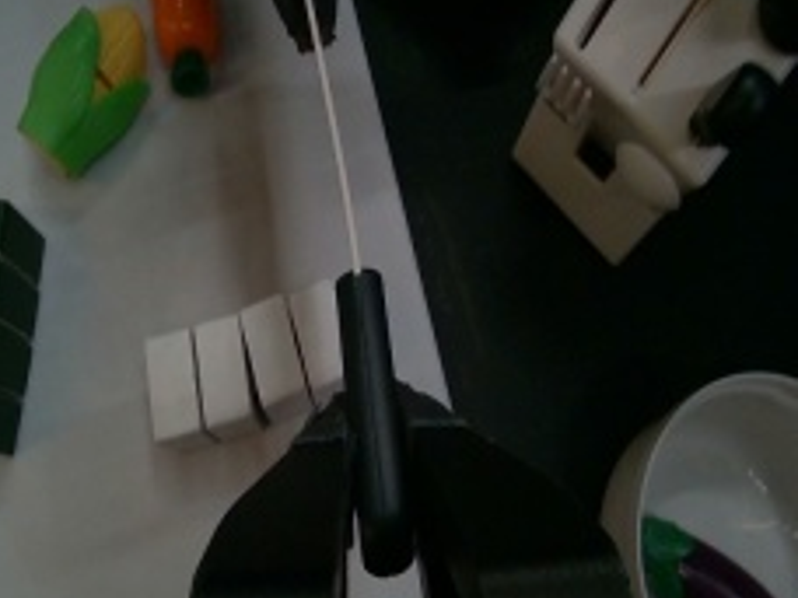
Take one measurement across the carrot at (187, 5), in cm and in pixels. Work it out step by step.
True size ≈ 3.4 cm
Edge pixels: (151, 11), (214, 2)
Apparent size = √((214 - 151)² + (11 - 2)²) = 64 px
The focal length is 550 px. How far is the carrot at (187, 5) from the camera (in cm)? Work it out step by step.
Depth = focal length × true size / apparent size = 550 × 3.4 / 64 = 29.2 cm
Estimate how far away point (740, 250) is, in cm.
29.8
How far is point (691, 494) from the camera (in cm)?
26.4
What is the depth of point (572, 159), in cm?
26.8
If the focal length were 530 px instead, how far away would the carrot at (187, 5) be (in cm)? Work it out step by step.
Depth = focal length × true size / apparent size = 530 × 3.4 / 64 = 28.2 cm
